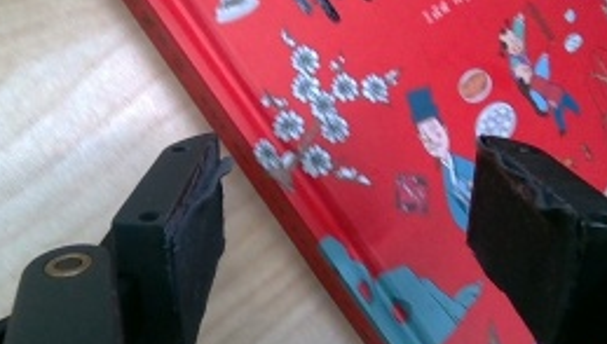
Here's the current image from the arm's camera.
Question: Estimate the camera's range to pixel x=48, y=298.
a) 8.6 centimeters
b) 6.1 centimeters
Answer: b

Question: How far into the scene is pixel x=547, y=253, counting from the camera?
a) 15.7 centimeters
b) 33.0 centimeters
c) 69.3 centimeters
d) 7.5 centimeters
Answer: d

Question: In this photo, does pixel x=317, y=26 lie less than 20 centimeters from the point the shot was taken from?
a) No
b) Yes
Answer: b

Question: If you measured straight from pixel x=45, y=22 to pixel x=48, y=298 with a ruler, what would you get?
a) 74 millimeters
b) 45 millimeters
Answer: a

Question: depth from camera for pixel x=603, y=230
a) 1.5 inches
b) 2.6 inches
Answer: b

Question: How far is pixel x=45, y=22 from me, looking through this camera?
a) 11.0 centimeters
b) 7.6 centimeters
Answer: a

